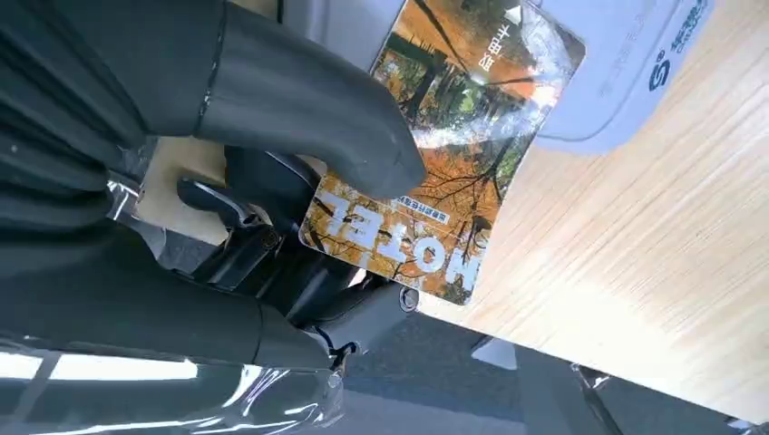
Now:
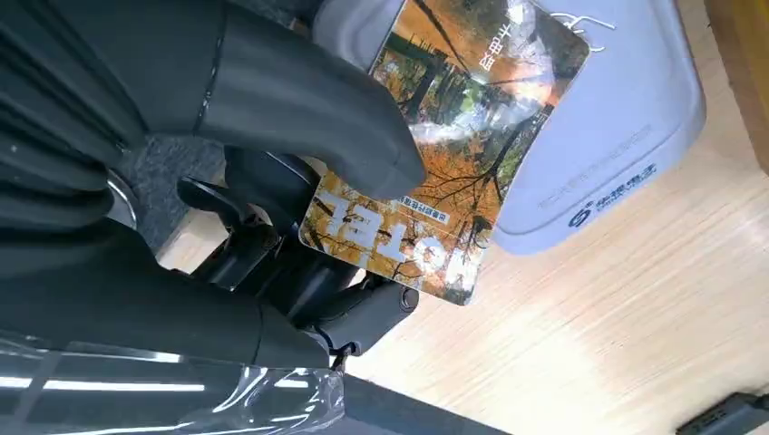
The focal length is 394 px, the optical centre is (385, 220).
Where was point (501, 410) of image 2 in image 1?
[568, 340]
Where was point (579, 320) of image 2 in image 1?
[653, 209]
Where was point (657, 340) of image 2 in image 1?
[747, 229]
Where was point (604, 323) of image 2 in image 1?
[682, 211]
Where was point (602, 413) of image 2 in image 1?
[683, 335]
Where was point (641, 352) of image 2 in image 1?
[728, 248]
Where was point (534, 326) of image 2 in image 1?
[599, 222]
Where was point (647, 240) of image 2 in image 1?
[734, 83]
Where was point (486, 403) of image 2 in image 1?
[550, 331]
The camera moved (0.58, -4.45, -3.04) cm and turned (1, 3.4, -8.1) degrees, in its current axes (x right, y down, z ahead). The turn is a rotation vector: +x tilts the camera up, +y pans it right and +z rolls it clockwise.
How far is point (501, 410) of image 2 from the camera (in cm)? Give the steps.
Match in image 1: (568, 340)
Lens distortion: small
Without the rotation = (568, 340) rotated by (-1, -3.4, 8.1) degrees = (523, 367)
Shift in y = 367 − 410 = -43 px
Pixels from centre = 367 − 220 = 147 px
Depth = (focal length × move down − pixels from centre × move ahead) / shift = (394 × (-4.45) − 147 × (-3.04)) / (-43) = (-1753.3 − (-446.88)) / (-43) = -1306.42 / (-43) = 30.4 cm
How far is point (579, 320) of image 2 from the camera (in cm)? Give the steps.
Match in image 1: (653, 209)
Lens distortion: small
Without the rotation = (653, 209) rotated by (-1, -3.4, 8.1) degrees = (619, 251)
Shift in y = 251 − 320 = -69 px
Pixels from centre = 251 − 220 = 31 px
Depth = (focal length × move down − pixels from centre × move ahead) / shift = (394 × (-4.45) − 31 × (-3.04)) / (-69) = (-1753.3 − (-94.24)) / (-69) = -1659.06 / (-69) = 24.0 cm
